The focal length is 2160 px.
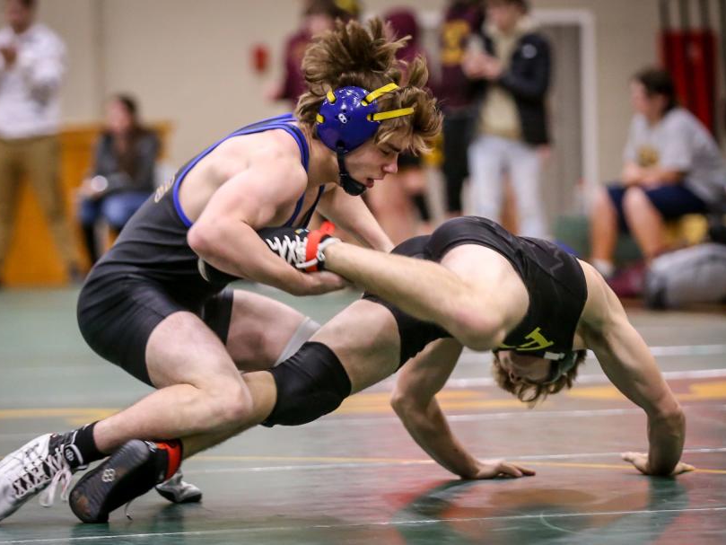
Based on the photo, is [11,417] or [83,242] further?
[83,242]

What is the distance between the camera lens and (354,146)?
5.28 meters

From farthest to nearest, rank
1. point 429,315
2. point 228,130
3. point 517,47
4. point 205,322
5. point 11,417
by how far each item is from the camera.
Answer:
point 228,130, point 517,47, point 11,417, point 205,322, point 429,315

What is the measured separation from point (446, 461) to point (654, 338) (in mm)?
5250

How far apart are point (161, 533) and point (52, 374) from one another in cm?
482

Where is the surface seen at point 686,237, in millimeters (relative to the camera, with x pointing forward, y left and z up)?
(15094, -2264, 245)

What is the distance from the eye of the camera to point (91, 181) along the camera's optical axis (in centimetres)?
1750

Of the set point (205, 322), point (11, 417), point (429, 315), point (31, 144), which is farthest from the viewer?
point (31, 144)

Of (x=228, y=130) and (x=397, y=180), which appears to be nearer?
(x=397, y=180)

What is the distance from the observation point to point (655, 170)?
1425 centimetres

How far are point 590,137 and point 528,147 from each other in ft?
32.0

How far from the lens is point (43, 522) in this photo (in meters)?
4.94

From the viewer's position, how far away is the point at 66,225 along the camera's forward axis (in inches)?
715

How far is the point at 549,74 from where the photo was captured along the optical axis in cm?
1414

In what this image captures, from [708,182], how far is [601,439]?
8101mm

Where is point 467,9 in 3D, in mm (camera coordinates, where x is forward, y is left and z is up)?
(14483, -699, 1764)

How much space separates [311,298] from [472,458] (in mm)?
8629

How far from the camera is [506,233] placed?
5.20 m

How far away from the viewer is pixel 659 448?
211 inches

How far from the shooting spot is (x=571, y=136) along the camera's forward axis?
2408 cm

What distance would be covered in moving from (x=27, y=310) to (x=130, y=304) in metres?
9.41

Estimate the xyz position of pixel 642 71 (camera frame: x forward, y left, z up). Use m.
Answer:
(14.38, -1.86, 1.34)
